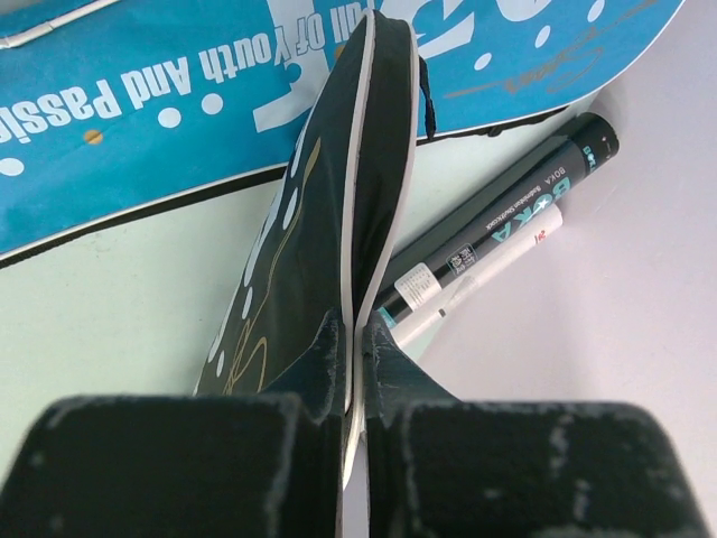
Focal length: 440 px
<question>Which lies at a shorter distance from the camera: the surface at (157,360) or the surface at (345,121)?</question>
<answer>the surface at (345,121)</answer>
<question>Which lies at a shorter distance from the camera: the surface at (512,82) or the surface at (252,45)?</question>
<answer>the surface at (252,45)</answer>
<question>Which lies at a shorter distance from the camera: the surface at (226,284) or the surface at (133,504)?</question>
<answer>the surface at (133,504)</answer>
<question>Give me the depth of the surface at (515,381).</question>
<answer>about 28.6 inches</answer>
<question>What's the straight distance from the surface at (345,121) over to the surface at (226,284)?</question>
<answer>about 11.0 inches</answer>
